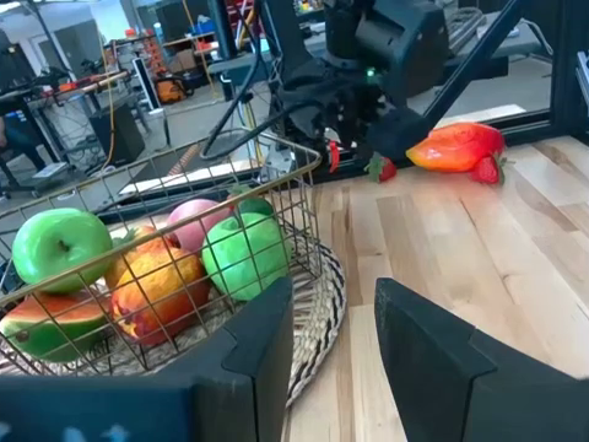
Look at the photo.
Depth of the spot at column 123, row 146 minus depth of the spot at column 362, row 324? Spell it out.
three hundred ninety-eight centimetres
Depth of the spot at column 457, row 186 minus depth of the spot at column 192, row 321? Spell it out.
thirteen centimetres
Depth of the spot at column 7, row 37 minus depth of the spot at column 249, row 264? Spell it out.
three hundred fifty-nine centimetres
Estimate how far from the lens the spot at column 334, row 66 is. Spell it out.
forty-one centimetres
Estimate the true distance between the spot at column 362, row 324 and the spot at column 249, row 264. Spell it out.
eleven centimetres
